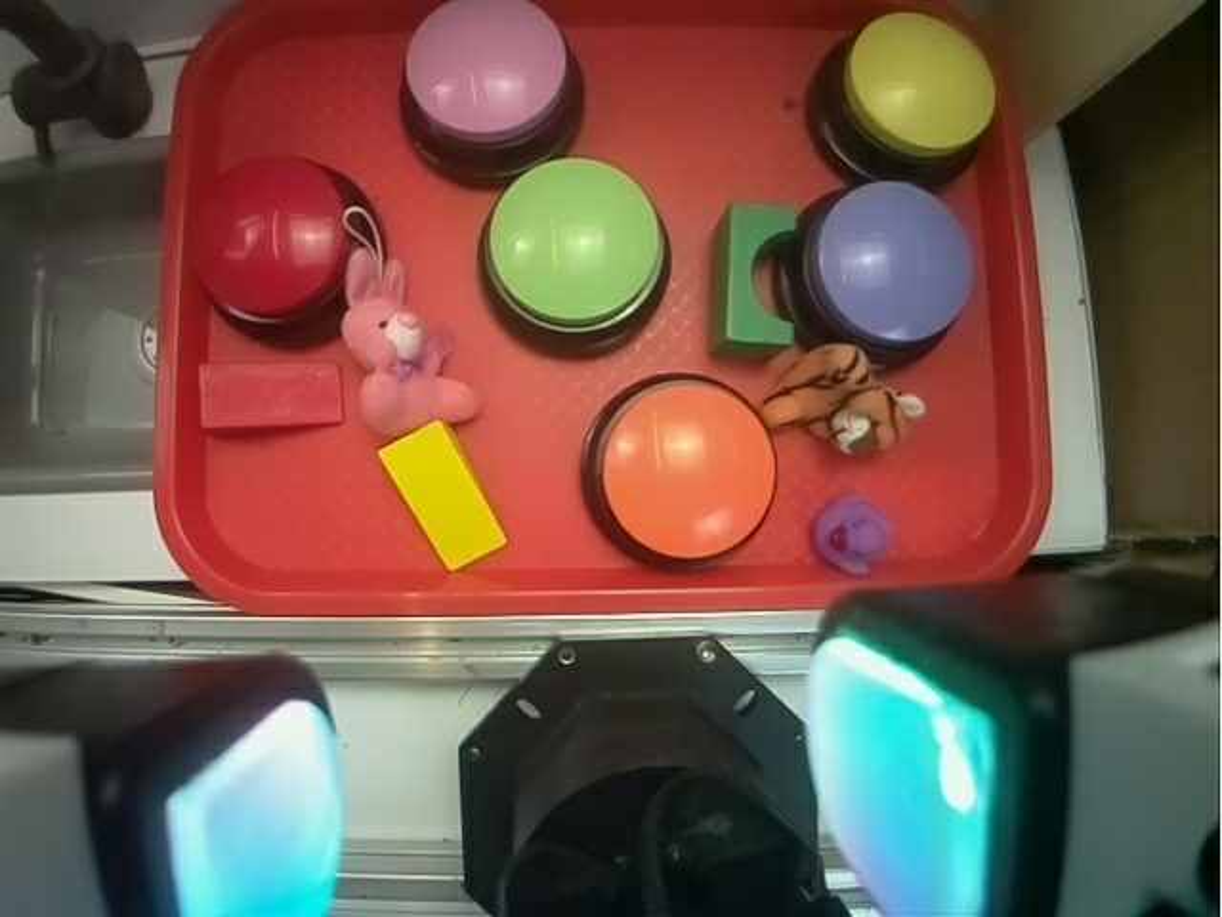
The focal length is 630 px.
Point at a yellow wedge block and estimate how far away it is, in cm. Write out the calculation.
Position in the image: (440, 495)
Edges: (410, 434), (475, 560)
Apparent size = √((475 - 410)² + (560 - 434)²) = 142 px
Real size ≈ 6.3 cm
Distance from the camera = focal length · real size / apparent size = 630 · 6.3 / 142 = 28.0 cm
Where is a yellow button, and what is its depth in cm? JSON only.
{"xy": [919, 85], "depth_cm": 27.0}
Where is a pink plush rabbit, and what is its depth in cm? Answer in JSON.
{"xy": [398, 358], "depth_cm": 25.2}
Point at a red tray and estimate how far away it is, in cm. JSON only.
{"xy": [592, 570], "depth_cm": 28.6}
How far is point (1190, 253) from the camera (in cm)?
25.1
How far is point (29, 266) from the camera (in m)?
0.315
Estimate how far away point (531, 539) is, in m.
0.287
